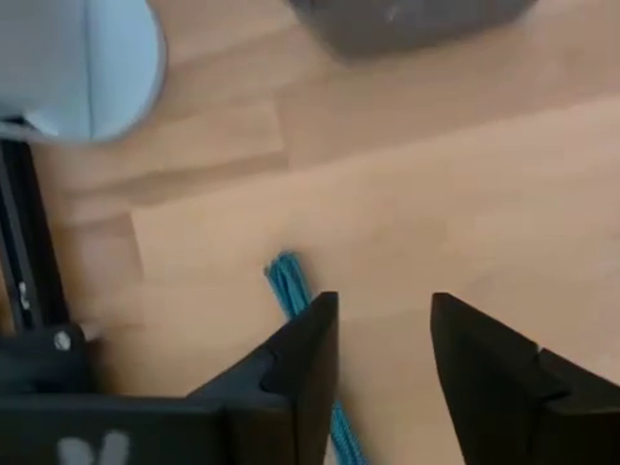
The camera is separated from the surface at 370,346 by 9 in.
Going straight from the surface at 370,346 to the surface at 206,296 covers 4 in.
The surface at 483,58 is at a depth of 9 in.
The depth at the surface at 382,447 is 10 in.
Depth-wise, of the surface at 417,255 and the surface at 177,402, the nearer is the surface at 177,402.
In the real scene, the surface at 483,58 and the surface at 382,447 are separated by 9 in, point to point.
distance from the surface at 230,211 to the surface at 177,402 is roughly 9 in
